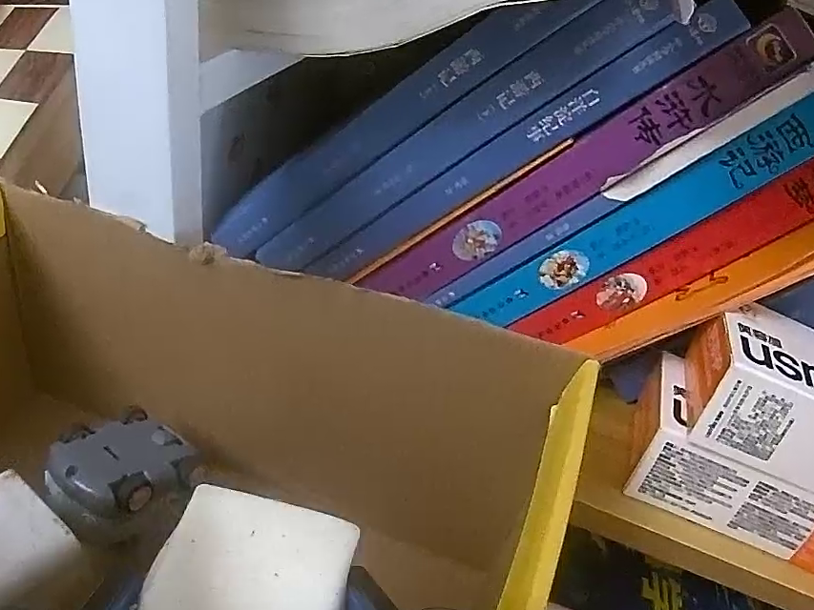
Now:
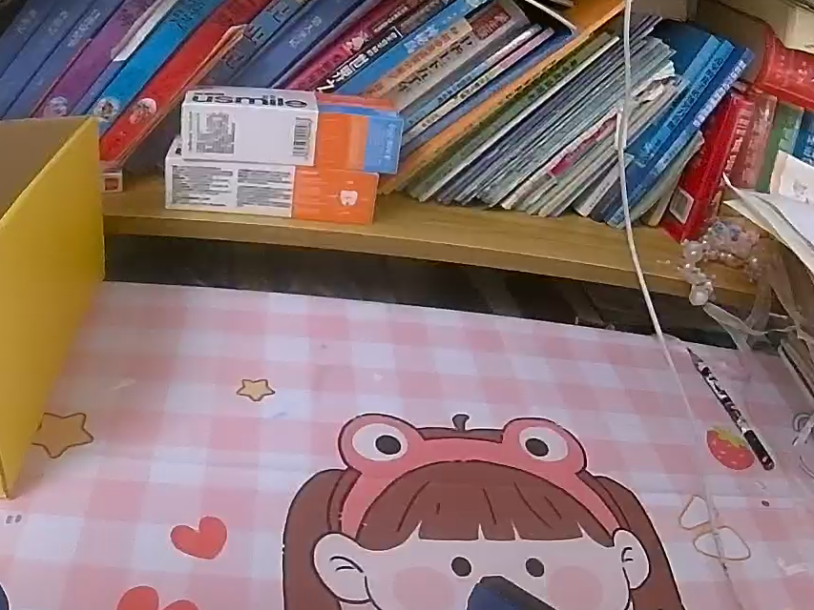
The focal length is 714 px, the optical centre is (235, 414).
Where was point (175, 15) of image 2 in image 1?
[730, 156]
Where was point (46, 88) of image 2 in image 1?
[470, 197]
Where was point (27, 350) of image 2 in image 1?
out of view
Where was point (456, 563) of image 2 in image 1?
out of view
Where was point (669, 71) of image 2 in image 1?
out of view
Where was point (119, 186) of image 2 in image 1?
hidden
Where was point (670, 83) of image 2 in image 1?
out of view
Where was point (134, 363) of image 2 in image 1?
out of view
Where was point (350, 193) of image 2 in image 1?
out of view
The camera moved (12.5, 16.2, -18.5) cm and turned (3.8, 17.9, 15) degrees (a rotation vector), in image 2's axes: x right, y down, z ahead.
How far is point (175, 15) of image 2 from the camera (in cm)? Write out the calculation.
In image 1: (730, 156)
Lens distortion: too large to triangulate
Estimated depth ~ 44.0 cm
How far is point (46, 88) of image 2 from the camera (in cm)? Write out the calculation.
In image 1: (470, 197)
Lens distortion: too large to triangulate
Estimated depth ~ 48.0 cm
